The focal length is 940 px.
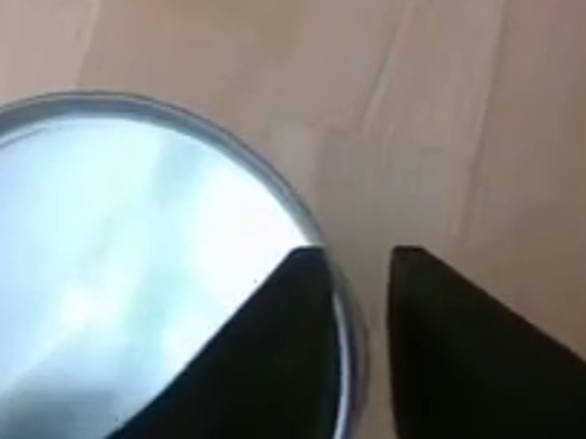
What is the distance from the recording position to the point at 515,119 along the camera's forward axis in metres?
0.20

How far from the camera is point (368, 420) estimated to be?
0.19 meters

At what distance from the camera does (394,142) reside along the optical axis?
20.0 centimetres

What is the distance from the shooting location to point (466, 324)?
8.5cm

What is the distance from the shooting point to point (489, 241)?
7.68 inches

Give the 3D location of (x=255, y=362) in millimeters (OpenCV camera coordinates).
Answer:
(-3, 11, 76)

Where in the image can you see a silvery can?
(67, 324)

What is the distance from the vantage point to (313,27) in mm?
205

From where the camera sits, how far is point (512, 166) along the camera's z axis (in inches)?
7.73

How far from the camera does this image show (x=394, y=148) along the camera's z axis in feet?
0.66
